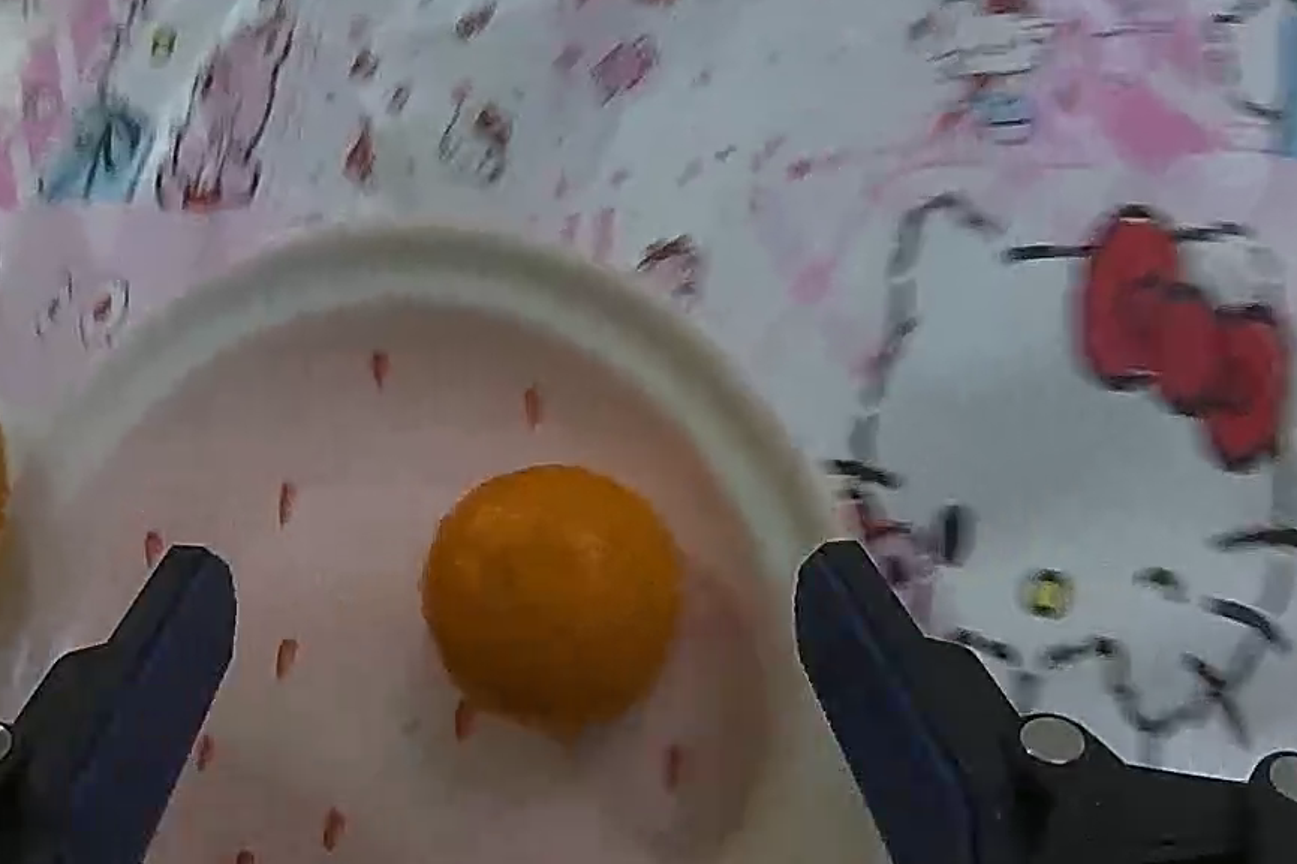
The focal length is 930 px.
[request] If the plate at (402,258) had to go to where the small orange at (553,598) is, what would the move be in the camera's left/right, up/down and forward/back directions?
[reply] right: 1.1 inches, then down: 2.1 inches, then back: 2.1 inches
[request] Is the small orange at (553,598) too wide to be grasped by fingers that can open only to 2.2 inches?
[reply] no
